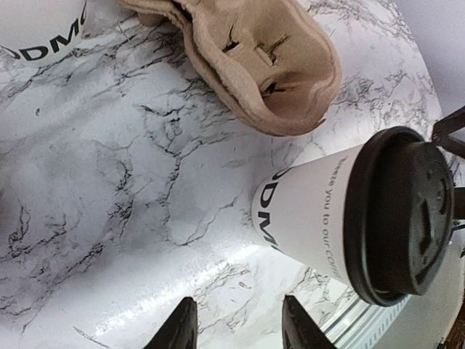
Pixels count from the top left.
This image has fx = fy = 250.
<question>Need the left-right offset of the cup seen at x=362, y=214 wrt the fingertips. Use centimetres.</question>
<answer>right: 4.7 centimeters</answer>
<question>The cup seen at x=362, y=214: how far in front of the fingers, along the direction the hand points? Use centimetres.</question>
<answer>~1.0 centimeters</answer>
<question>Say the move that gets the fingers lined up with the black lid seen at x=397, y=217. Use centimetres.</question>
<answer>right: 5.9 centimeters, up: 4.1 centimeters</answer>
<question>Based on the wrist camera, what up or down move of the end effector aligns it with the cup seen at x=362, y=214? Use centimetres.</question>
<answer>up: 3.9 centimeters</answer>
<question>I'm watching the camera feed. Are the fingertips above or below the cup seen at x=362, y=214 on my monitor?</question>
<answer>below</answer>
